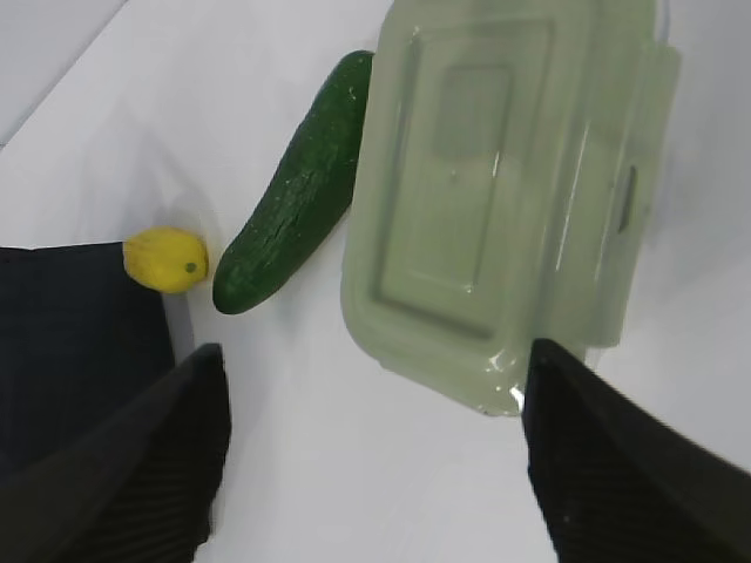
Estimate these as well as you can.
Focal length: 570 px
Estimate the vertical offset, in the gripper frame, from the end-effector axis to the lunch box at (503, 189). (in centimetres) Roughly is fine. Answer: Go 2 centimetres up.
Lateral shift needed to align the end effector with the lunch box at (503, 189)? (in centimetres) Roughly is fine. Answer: Estimate: 4 centimetres to the right.
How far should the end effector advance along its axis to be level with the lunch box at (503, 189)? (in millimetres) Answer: 68 millimetres or so.
